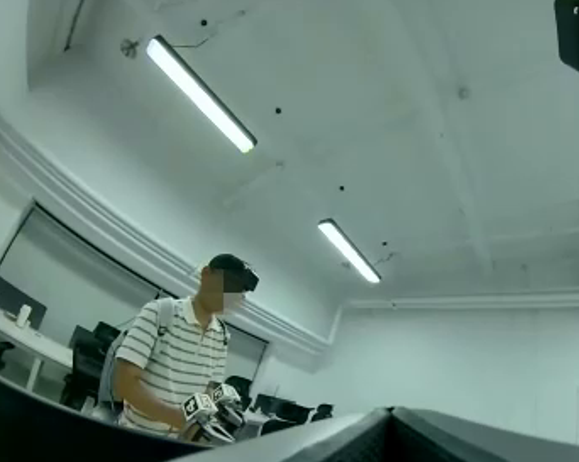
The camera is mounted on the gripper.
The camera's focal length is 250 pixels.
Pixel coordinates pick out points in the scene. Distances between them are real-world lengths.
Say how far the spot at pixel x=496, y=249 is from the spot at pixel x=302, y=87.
3.02 metres

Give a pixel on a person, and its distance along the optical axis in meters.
x=173, y=364, 0.97 metres

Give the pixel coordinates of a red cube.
I don't see the red cube anywhere in the frame.

